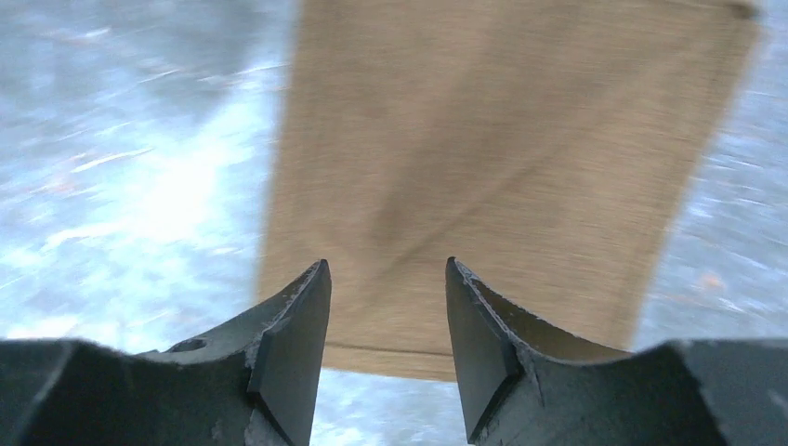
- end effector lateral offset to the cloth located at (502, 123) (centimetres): right 6.3
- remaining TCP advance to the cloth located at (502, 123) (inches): 4.0
